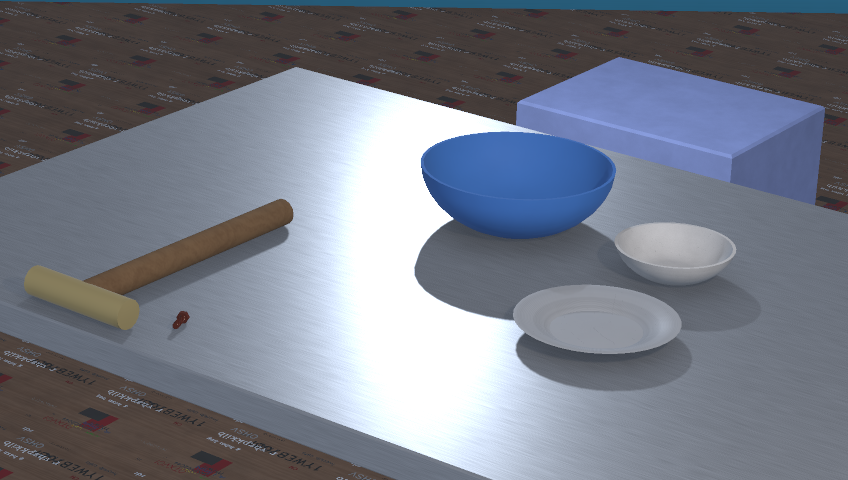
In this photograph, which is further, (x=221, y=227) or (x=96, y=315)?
(x=221, y=227)

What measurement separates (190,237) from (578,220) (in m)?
0.356

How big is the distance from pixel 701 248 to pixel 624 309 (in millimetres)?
152

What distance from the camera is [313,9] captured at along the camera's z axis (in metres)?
5.523

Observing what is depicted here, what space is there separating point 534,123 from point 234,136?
3.666 feet

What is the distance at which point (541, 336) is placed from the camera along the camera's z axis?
195.6 centimetres

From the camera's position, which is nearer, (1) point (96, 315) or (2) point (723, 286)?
(1) point (96, 315)

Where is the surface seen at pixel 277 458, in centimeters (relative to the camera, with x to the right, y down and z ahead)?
(-21.3, 31.8, 342.9)

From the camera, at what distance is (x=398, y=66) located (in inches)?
202.66

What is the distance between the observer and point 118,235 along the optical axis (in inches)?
85.07

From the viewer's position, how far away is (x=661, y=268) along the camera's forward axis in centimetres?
206.3

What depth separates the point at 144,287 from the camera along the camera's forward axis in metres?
2.053

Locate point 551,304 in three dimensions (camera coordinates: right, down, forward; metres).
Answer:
(0.110, 0.055, 2.024)

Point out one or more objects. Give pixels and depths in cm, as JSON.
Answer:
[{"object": "hammer", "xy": [150, 267], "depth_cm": 204.4}]

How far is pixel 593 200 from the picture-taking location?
2152 millimetres

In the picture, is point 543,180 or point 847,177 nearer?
point 543,180

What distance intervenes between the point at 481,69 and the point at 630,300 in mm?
3143

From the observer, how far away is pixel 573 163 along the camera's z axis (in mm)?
2266
